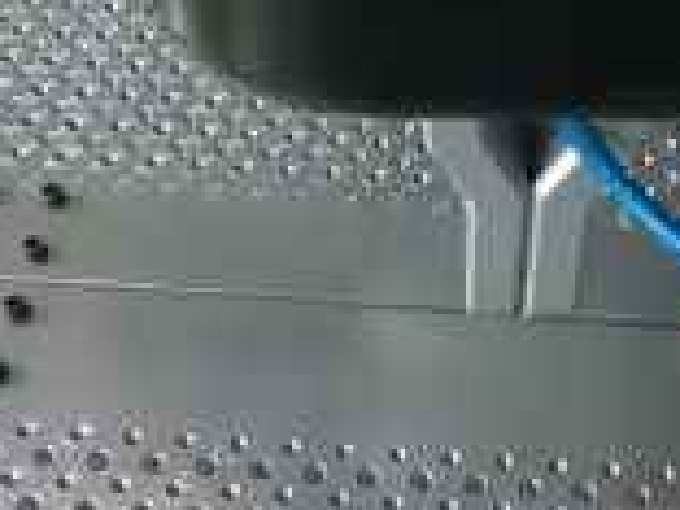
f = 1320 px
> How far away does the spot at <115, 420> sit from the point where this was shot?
51.1 cm
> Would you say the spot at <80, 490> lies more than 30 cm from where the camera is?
yes
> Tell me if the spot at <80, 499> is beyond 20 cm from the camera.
yes
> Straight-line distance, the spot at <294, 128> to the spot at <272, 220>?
5.5 cm
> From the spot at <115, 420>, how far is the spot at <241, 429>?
4.8 cm
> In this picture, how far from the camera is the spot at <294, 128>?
60.6 cm
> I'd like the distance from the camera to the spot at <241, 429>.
50.7 cm
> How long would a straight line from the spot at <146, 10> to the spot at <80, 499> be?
27.0 cm
